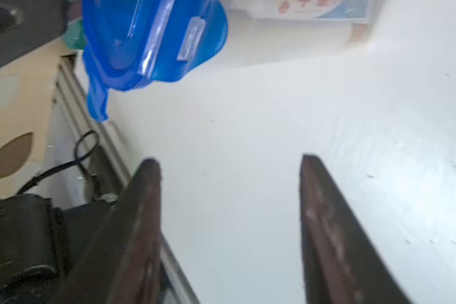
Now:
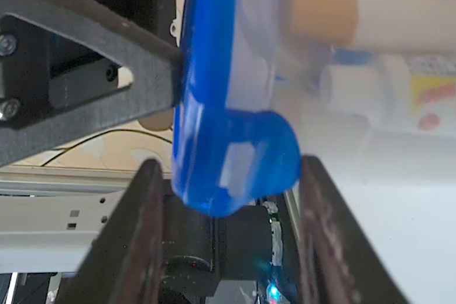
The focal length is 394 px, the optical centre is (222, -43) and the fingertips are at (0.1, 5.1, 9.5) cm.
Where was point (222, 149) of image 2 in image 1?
[184, 23]
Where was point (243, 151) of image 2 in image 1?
[198, 24]
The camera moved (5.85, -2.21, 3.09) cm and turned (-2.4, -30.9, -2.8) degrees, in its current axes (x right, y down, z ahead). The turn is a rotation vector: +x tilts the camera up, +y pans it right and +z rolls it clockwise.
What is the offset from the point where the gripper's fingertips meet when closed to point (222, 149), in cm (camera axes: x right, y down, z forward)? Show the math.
In image 1: (184, 23)
Lens distortion: small
With the camera's turn undone = (184, 23) rotated by (2.4, 30.9, 2.8) degrees = (405, 15)
Shift in x = 405 − 222 = 183 px
Pixels from centre = 405 − 222 = 183 px
Depth = (focal length × move right − pixels from centre × move ahead) / shift = (394 × 5.85 − 183 × 3.09) / 183 = (2304.9 − 565.47) / 183 = 1739.43 / 183 = 9.5 cm
Right of the camera ≈ 0.0 cm
Down from the camera ≈ 4.3 cm
From the fingertips = (right, down, depth) − fingertips = (0.0, 4.3, 9.5) − (0.1, 5.1, 9.5) = (-0.1, -0.8, 0.0) cm
Between the fingers? yes
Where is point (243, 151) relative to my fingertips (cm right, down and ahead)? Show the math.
In image 1: (198, 24)
Lens distortion: small
With the camera's turn undone = (198, 24) rotated by (2.4, 30.9, 2.8) degrees = (422, 18)
Shift in x = 422 − 243 = 179 px
Pixels from centre = 422 − 222 = 200 px
Depth = (focal length × move right − pixels from centre × move ahead) / shift = (394 × 5.85 − 200 × 3.09) / 179 = (2304.9 − 618) / 179 = 1686.9 / 179 = 9.4 cm
Right of the camera ≈ 0.5 cm
Down from the camera ≈ 4.3 cm
From the fingertips = (right, down, depth) − fingertips = (0.5, 4.3, 9.4) − (0.1, 5.1, 9.5) = (0.4, -0.8, -0.1) cm
Between the fingers? yes
